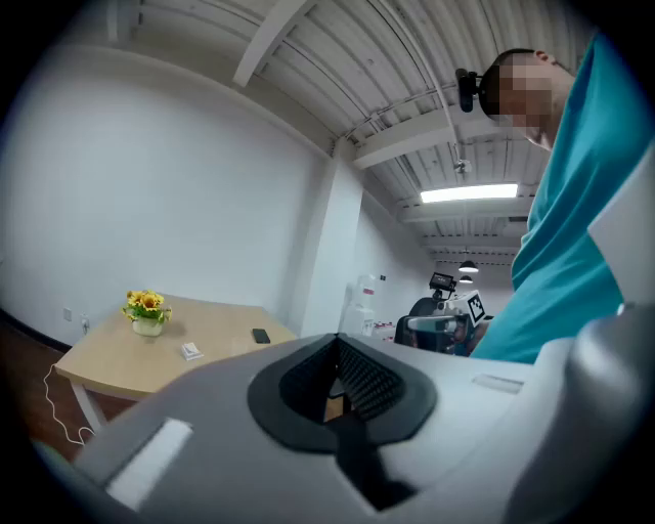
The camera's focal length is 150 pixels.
Checking: how far is the spot at pixel <463, 226> from my camera right now? Answer: About 315 centimetres
The spot at pixel <219, 200> closer than 200 centimetres to the lens? Answer: Yes
How far into the scene is the spot at pixel <302, 183>, counting from the camera? Answer: About 155 centimetres
nearer the camera? the spot at pixel <411, 145> or the spot at pixel <442, 207> Answer: The spot at pixel <411, 145>
Checking: how far is the spot at pixel <397, 205> from the spot at pixel <302, 183>? Answer: About 230 centimetres
does the camera sit more than 190 centimetres from the spot at pixel <254, 190> Answer: No
